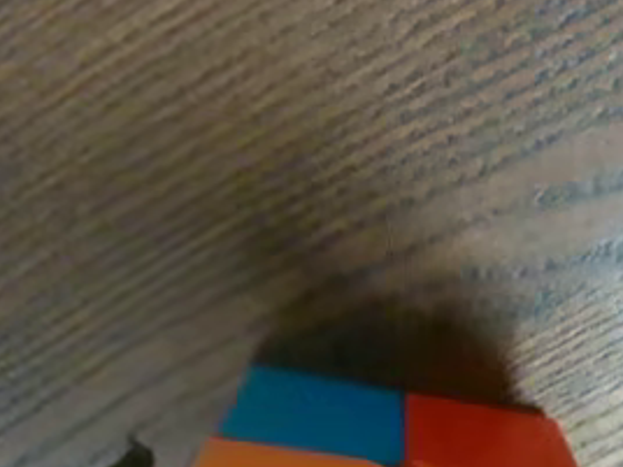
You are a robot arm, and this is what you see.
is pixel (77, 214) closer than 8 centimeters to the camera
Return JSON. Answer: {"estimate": false}
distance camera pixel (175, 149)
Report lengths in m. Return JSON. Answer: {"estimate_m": 0.11}
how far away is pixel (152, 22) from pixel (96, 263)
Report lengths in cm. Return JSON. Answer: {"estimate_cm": 4}
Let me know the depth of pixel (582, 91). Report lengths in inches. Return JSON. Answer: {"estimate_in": 4}
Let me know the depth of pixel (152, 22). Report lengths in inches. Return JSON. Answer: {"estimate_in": 4}
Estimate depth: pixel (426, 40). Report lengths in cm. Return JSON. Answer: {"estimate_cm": 11}
